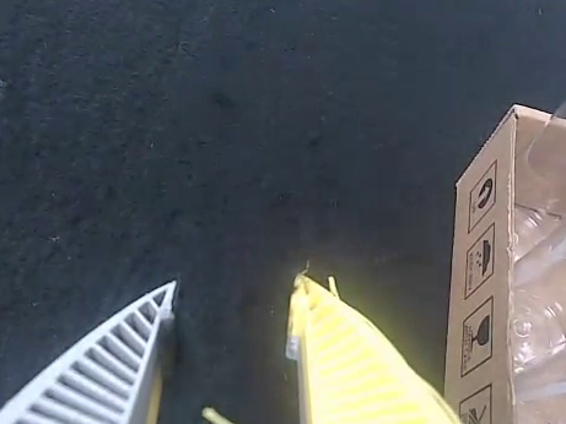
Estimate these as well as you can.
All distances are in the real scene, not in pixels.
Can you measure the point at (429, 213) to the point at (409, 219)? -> about 0.4 inches
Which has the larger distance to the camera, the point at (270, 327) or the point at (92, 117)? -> the point at (92, 117)
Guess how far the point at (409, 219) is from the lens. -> about 10.5 inches
